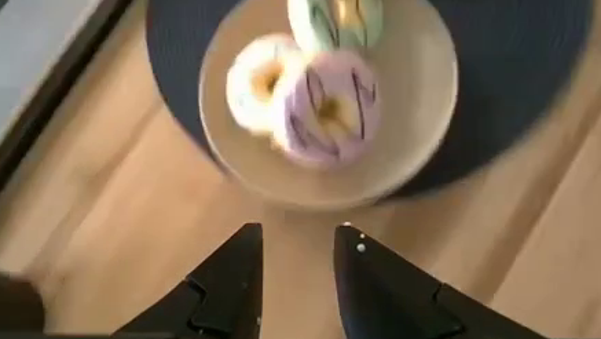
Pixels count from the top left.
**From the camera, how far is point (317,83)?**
0.307 m

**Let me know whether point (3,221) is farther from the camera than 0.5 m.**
no

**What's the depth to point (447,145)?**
0.354 m

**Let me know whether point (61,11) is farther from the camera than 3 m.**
no

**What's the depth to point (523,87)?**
0.356 m

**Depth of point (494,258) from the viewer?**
0.330 m

